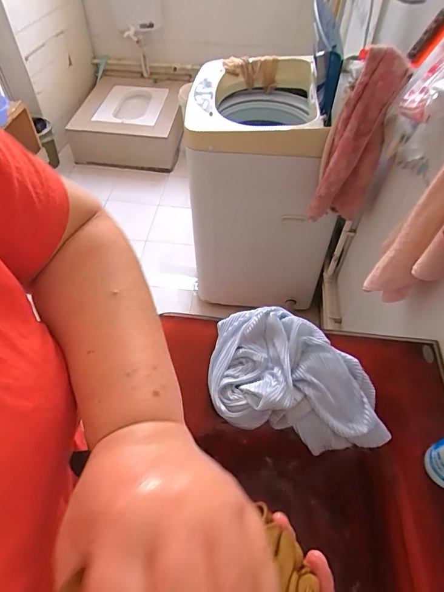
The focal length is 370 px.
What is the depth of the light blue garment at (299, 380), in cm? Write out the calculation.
Opposite edges: (208, 368), (390, 434)
True size ≈ 31.1 cm
Size in pixels = √((390 - 208)² + (434 - 368)²) = 194 px
Distance from the camera = focal length · true size / size in pixels = 370 · 31.1 / 194 = 59.3 cm
